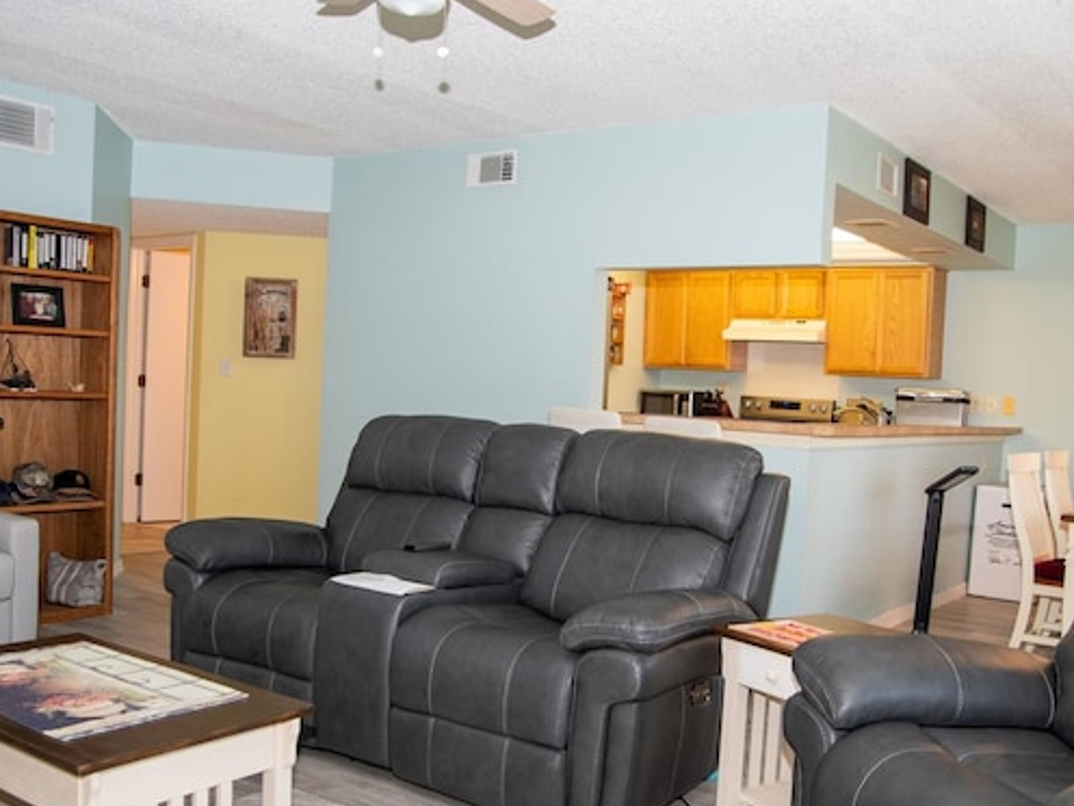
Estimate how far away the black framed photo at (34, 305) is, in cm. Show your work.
Endpoints: (11, 306), (64, 306)
Actual span ≈ 25.7 cm
Apparent span = 64 - 11 = 53 px
Focal length ≈ 1040 px
Distance from the camera = focal length * actual span / apparent span = 1040 * 25.7 / 53 = 504.3 cm
